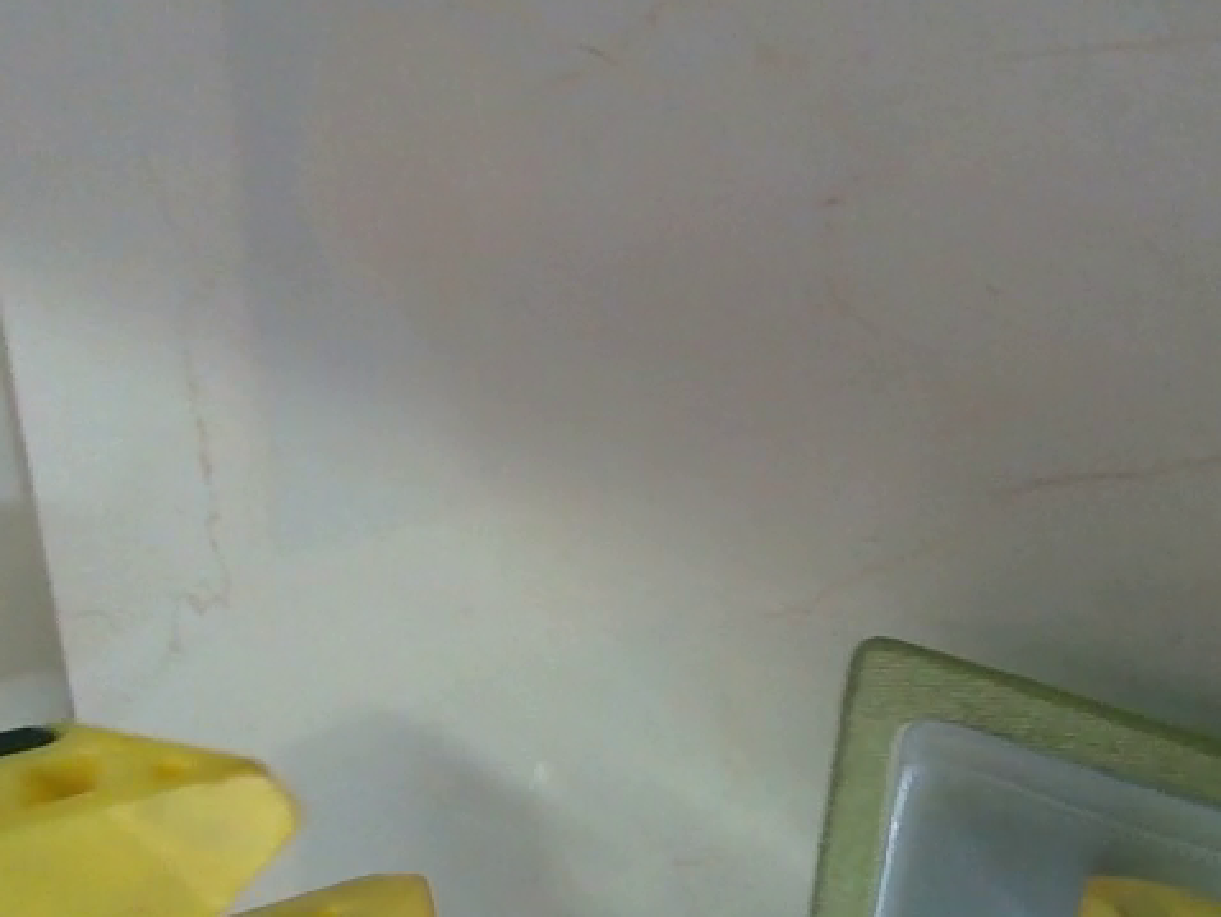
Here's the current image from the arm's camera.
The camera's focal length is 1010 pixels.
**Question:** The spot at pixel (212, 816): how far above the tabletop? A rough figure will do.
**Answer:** About 0.07 m

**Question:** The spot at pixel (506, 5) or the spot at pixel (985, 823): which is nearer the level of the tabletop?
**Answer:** The spot at pixel (506, 5)

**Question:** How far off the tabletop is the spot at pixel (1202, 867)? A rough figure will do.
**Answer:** About 0.02 m

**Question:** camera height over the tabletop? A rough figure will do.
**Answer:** About 0.11 m

